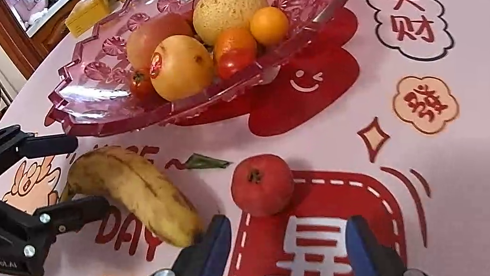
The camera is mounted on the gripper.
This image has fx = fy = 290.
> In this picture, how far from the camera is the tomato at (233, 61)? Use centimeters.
19.3 centimeters.
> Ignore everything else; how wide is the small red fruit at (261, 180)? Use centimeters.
3.3 centimeters.
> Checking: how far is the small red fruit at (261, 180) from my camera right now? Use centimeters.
14.7 centimeters.
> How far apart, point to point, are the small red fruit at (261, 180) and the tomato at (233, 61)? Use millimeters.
93 millimeters.
